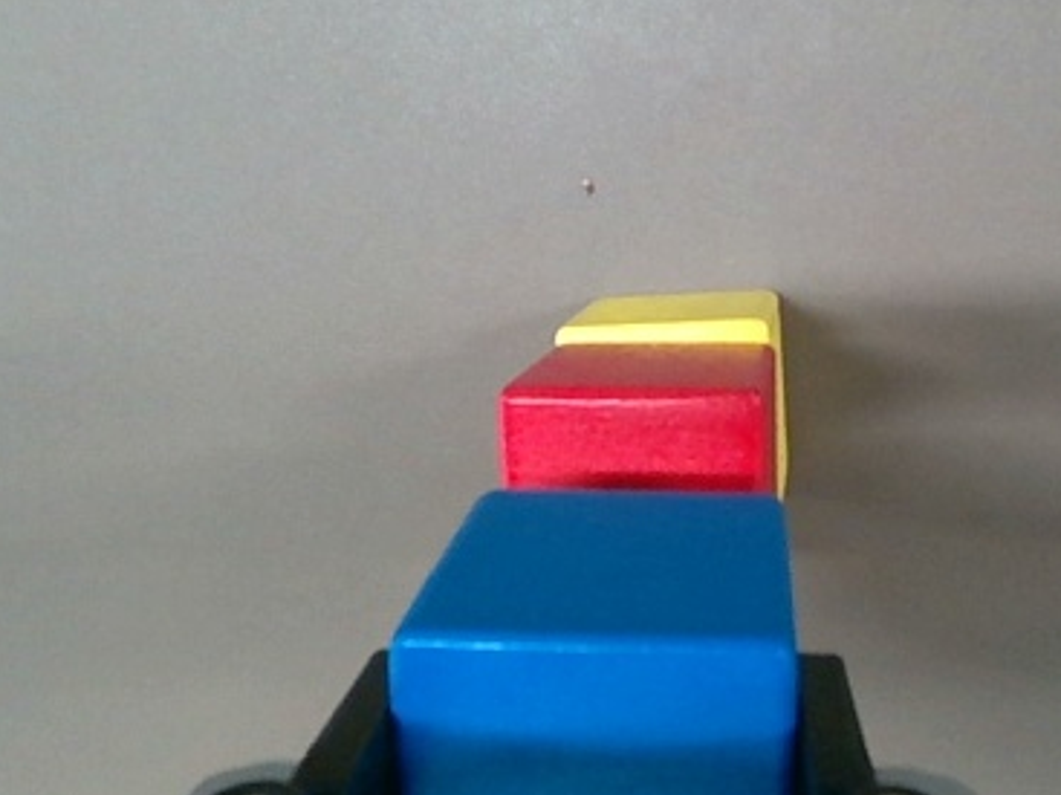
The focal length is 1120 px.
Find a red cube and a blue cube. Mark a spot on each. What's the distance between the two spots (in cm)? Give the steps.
Red cube: at (637, 420), depth ≈ 18.5 cm
Blue cube: at (596, 724), depth ≈ 12.9 cm
Gap in the image plane ≈ 3.0 cm
Depth gap = 18.5 − 12.9 = 5.6 cm
Distance = √(gap in the image plane² + depth gap²) = √(3.0² + 5.6²) = 6.4 cm
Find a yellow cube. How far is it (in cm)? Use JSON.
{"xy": [709, 316], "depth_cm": 26.1}
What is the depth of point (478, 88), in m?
0.295
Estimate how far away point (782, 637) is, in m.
0.131
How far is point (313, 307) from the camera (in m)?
0.310
